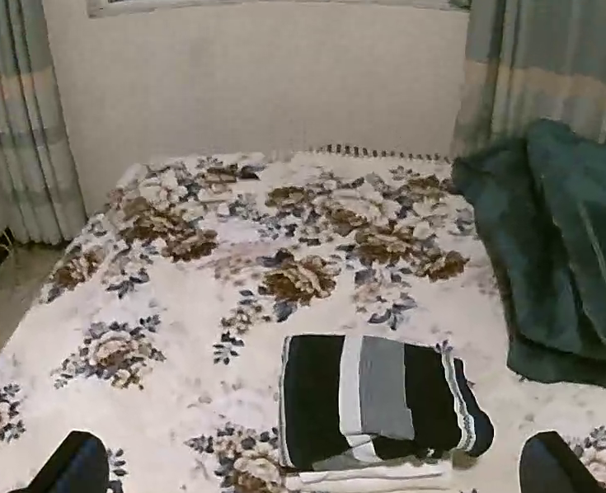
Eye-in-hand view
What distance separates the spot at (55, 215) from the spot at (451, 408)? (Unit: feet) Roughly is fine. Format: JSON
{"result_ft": 6}
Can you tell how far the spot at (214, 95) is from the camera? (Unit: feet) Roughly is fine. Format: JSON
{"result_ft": 5}
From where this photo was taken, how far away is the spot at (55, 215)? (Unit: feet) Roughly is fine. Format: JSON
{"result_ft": 6}
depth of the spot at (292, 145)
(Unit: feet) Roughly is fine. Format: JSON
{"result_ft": 5}
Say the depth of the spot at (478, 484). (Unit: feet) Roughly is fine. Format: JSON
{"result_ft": 2}
